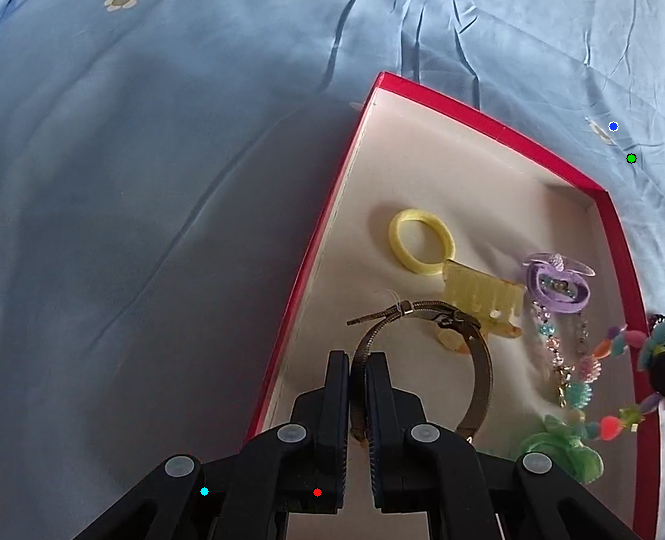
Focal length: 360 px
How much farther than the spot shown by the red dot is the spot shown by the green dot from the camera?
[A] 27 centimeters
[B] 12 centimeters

[A]

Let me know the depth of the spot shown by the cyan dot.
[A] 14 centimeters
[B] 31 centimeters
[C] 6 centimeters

[C]

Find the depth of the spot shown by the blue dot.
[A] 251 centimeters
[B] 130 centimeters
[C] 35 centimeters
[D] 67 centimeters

[C]

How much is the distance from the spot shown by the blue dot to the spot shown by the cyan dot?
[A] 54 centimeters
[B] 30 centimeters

[A]

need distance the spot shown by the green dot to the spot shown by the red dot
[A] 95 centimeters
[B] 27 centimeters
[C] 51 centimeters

[C]

